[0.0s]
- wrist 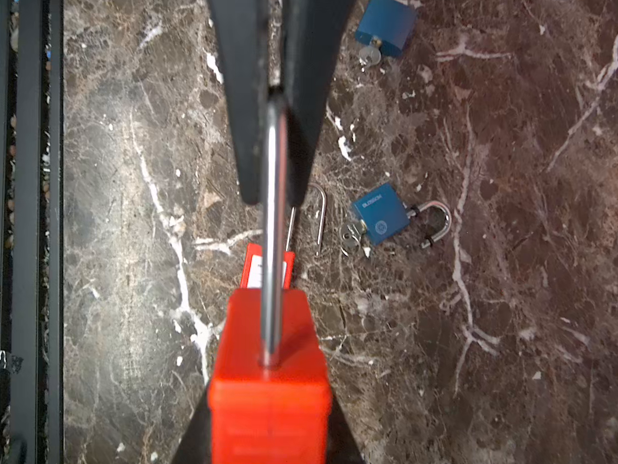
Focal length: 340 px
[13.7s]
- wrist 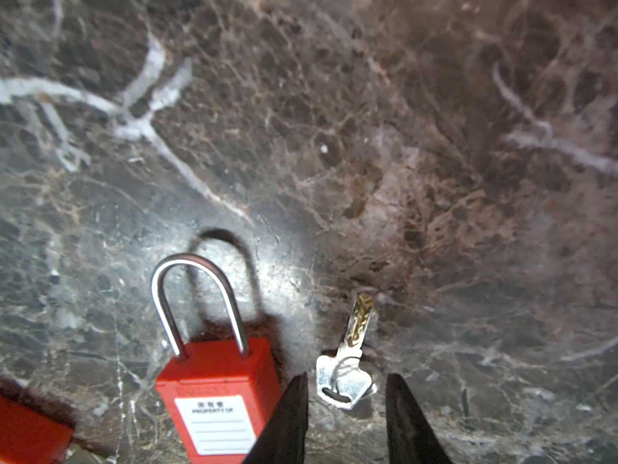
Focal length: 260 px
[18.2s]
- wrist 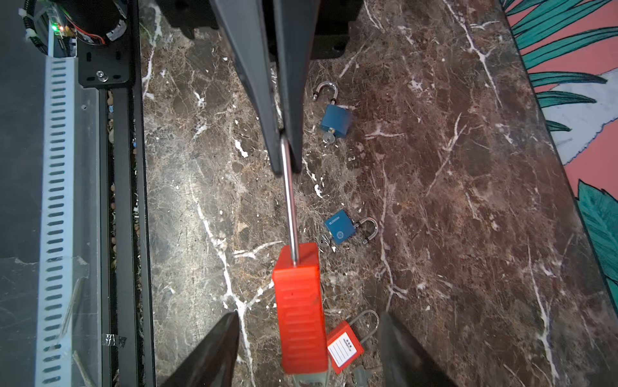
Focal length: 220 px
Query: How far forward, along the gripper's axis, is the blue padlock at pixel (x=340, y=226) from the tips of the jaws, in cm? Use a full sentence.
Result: Along the tool axis, the blue padlock at pixel (x=340, y=226) sits beyond the tool tip by 20.7 centimeters.
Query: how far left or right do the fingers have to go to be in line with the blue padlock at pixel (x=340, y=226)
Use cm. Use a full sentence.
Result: The TCP must translate sideways to align with the blue padlock at pixel (x=340, y=226), by 5.3 centimeters right.
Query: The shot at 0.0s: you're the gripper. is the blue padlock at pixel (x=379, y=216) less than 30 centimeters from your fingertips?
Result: Yes
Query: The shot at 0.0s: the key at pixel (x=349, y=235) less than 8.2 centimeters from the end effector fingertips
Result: No
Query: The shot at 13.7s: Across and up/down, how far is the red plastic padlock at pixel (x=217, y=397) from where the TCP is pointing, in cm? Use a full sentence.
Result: Before approaching the red plastic padlock at pixel (x=217, y=397), the arm must first move 4.7 centimeters left and 0.6 centimeters down.
